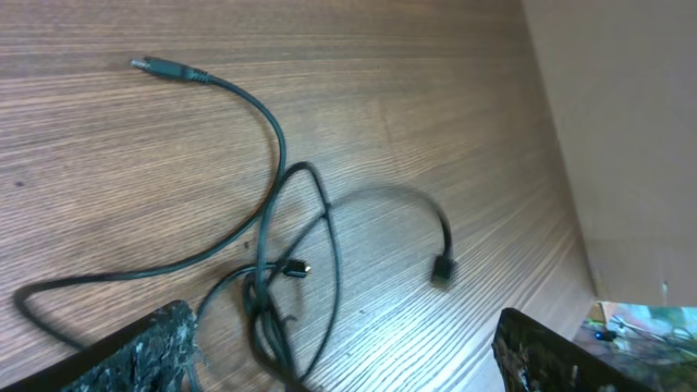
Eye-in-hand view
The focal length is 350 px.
- Does the plug at column 443, row 265 appear on the left or right relative to the tool tip?
A) left B) right
- B
- The plug at column 443, row 265 — depth?
A) 62.0 centimeters B) 43.5 centimeters
- B
